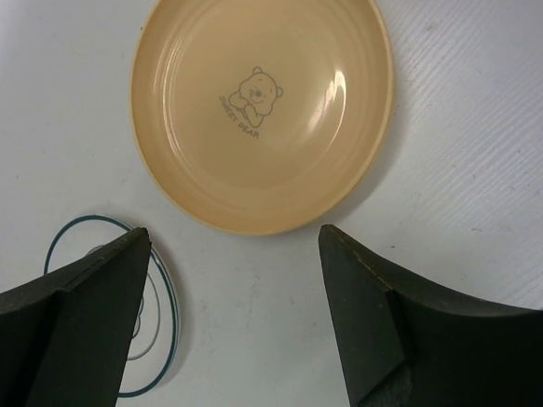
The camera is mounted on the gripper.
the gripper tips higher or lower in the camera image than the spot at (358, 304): higher
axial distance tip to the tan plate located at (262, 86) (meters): 0.15
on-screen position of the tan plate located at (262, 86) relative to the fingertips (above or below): above
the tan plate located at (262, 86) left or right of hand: right
